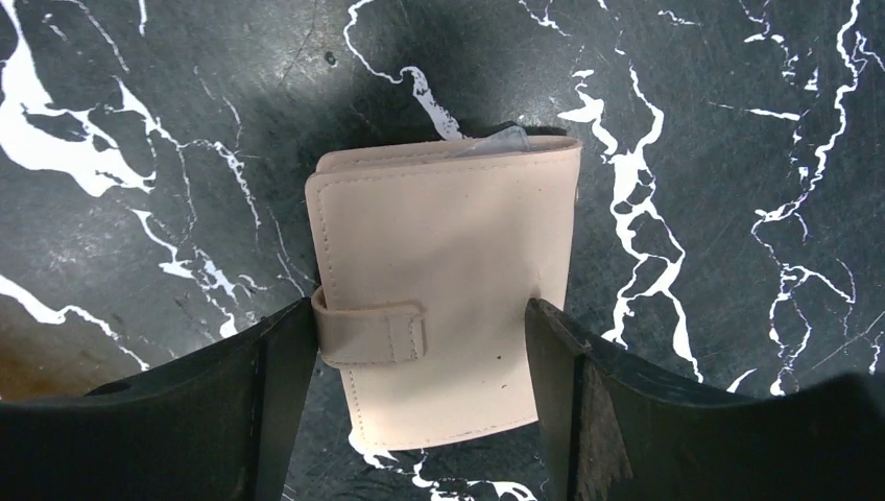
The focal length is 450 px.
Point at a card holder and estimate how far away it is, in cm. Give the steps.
Position in the image: (449, 251)
Opposite edges: (312, 303), (566, 287)
Size in pixels = sqrt((566 - 312)^2 + (303 - 287)^2) = 255 px
Real size: about 7.9 cm
Distance from the camera = focal length * real size / size in pixels = 450 * 7.9 / 255 = 13.9 cm
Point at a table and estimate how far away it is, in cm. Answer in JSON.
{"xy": [157, 104], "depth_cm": 12.2}
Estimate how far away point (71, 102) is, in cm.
11.9
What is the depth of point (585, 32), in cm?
12.4
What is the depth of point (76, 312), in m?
0.15
